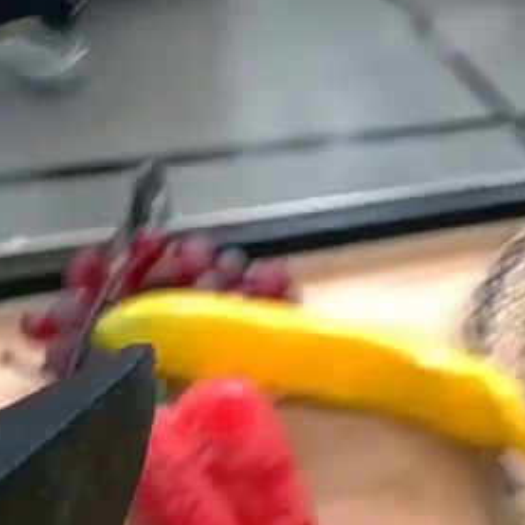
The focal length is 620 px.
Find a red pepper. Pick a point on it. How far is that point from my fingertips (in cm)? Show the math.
Where the fingertips would meet: pixel (364, 377), depth ~ 11.0 cm
Red pepper: pixel (224, 410), depth ~ 22.0 cm
Ahead = object depth - fingertip depth = 22.0 - 11.0 = 11.0 cm
Right of the fingertips ~ -4.0 cm
Down from the fingertips ~ 3.1 cm
Straight-line distance = sqrt(ahead**2 + right**2 + down**2) = sqrt(11.0**2 + (-4.0)**2 + 3.1**2) = 12.1 cm
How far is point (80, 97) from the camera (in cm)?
202.8
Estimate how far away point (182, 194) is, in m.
1.722
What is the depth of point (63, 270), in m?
0.321
